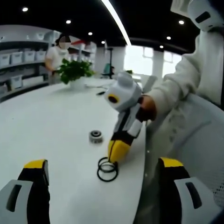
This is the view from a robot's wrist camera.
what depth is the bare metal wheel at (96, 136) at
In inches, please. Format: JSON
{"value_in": 10.8}
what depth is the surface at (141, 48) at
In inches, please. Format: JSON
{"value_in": 176.6}
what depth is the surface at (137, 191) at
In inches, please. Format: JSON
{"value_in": 5.7}
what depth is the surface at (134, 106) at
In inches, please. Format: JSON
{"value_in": 9.0}
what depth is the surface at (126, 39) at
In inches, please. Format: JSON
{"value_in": 147.6}
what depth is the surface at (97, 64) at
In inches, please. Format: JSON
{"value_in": 202.1}
